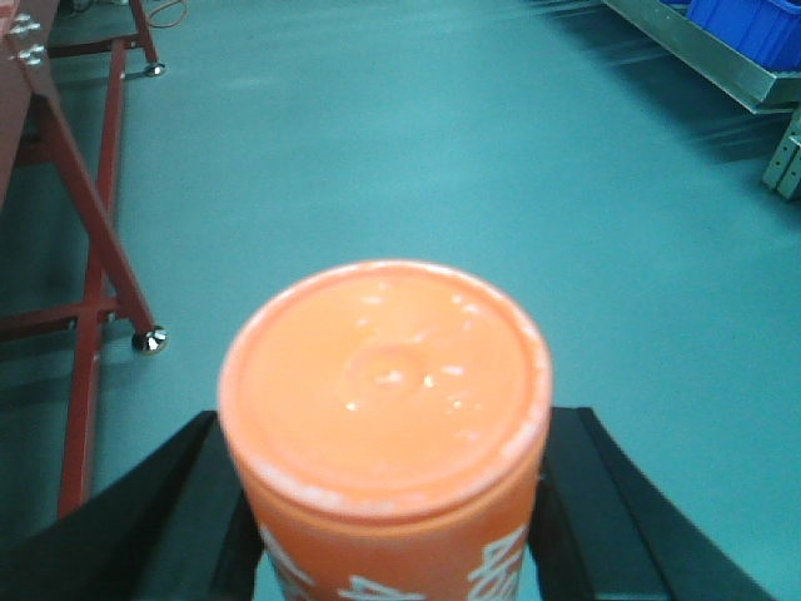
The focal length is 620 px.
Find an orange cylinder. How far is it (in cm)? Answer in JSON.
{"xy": [386, 362], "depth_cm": 10.6}
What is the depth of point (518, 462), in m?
0.09
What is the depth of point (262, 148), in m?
2.01
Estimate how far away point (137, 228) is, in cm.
174.9
